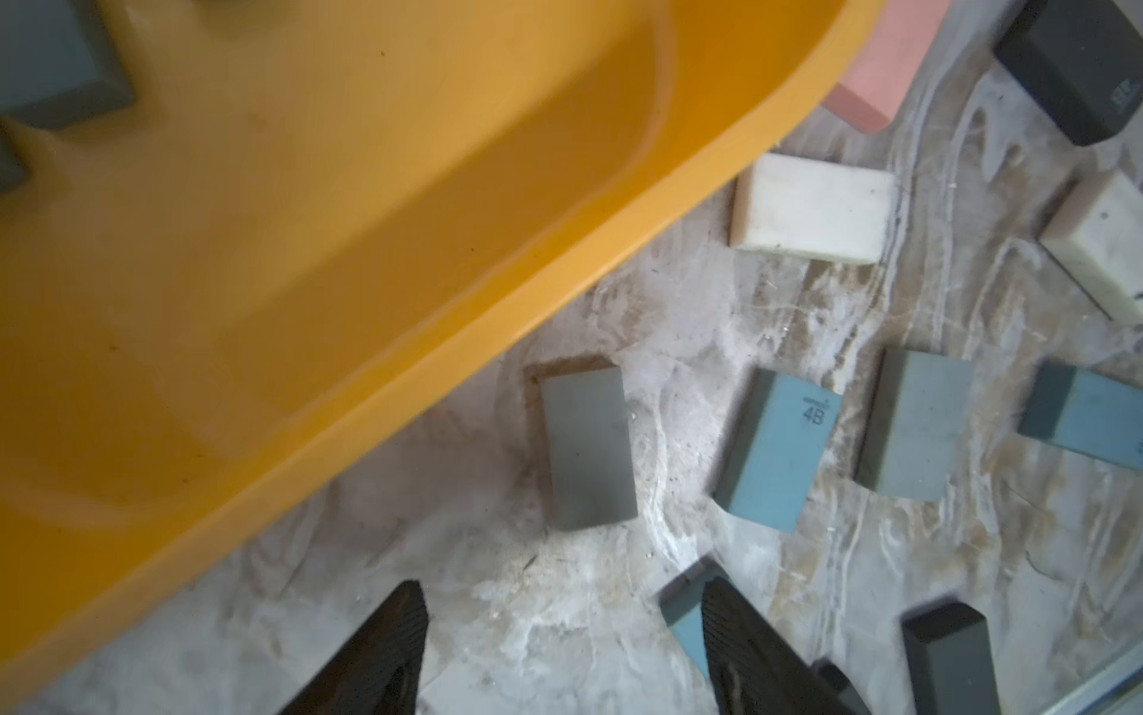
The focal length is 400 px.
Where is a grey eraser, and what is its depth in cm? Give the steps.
Position in the image: (587, 445)
Opposite edges: (580, 373), (598, 525)
Apparent span = sqrt((598 - 580)**2 + (525 - 373)**2) = 153 px
Actual span ~ 4.3 cm
Depth = focal length * actual span / apparent span = 400 * 4.3 / 153 = 11.2 cm
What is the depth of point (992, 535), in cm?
14.6
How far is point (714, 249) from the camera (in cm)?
12.5
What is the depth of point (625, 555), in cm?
13.2
